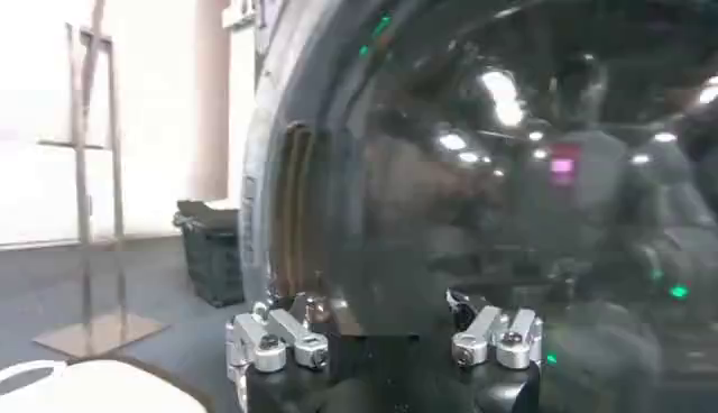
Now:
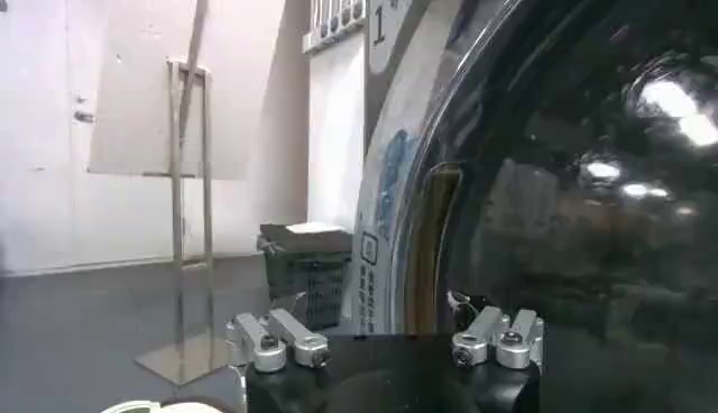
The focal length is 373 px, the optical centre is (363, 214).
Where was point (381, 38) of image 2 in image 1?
[264, 25]
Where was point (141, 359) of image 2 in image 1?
[41, 339]
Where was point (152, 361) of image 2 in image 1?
[53, 340]
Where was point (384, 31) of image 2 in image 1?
[266, 19]
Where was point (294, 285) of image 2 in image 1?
[212, 260]
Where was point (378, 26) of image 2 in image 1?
[262, 13]
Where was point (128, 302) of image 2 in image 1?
[23, 285]
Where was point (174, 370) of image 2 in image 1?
[80, 347]
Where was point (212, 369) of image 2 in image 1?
[123, 344]
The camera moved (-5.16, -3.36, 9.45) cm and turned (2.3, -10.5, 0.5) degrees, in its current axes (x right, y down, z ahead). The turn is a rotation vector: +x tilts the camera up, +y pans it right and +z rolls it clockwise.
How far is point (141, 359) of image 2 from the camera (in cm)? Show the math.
Same point in image 1: (41, 339)
Lens distortion: small
Without the rotation = (41, 339) rotated by (-2.3, 10.5, -0.5) degrees = (143, 341)
Shift in y = 341 - 359 = -18 px
Pixels from centre = 341 - 214 = 127 px
Depth = (focal length × move down - pixels from centre × move ahead) / shift = (373 × (-3.36) - 127 × 9.45) / (-18) = (-1253.28 - 1200.15) / (-18) = -2453.43 / (-18) = 136.3 cm
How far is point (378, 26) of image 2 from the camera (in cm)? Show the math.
Same point in image 1: (262, 13)
Lens distortion: small
Without the rotation = (262, 13) rotated by (-2.3, 10.5, -0.5) degrees = (332, 38)
Shift in x = 332 - 378 = -46 px
Pixels from centre = 332 - 363 = -31 px
Depth = (focal length × move right - pixels from centre × move ahead) / shift = (373 × (-5.16) - (-31) × 9.45) / (-46) = (-1924.68 - (-292.95)) / (-46) = -1631.73 / (-46) = 35.5 cm
